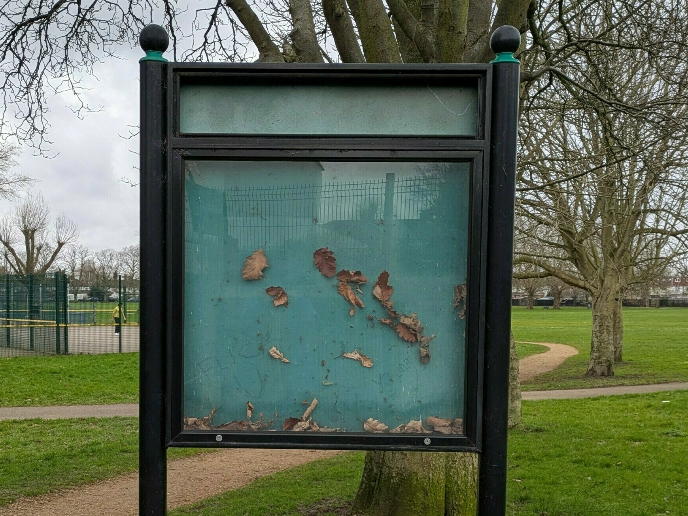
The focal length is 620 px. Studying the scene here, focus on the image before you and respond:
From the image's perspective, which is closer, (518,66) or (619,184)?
(518,66)

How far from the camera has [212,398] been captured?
2237 millimetres

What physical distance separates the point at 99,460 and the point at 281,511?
3285 mm

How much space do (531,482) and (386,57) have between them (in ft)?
14.6

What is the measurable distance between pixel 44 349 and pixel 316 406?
20.8 m

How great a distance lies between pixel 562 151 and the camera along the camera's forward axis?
1040 centimetres

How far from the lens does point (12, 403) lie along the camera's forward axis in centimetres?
1162

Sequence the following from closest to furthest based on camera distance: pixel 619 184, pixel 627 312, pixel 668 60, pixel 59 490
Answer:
pixel 59 490 → pixel 668 60 → pixel 619 184 → pixel 627 312

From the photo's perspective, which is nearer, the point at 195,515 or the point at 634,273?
the point at 195,515

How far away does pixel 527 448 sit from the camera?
806 centimetres

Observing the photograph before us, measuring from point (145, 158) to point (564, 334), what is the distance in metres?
35.7

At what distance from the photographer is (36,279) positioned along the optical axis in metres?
21.5

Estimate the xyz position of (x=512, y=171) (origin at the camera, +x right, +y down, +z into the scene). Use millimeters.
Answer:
(584, -298, 2148)

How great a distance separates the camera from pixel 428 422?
7.26 ft

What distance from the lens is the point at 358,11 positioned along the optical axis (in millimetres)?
4981

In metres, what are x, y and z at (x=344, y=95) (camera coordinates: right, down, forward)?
(0.00, -0.57, 2.19)

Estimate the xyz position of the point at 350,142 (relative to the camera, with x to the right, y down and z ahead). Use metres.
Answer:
(0.02, -0.40, 2.17)

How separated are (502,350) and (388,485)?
3069 mm

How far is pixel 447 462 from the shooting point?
4860 millimetres

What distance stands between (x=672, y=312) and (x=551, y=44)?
6146 cm

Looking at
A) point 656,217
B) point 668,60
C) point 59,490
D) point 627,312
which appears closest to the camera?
point 59,490

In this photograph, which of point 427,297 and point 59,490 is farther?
point 59,490

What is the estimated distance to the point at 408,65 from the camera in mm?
2187
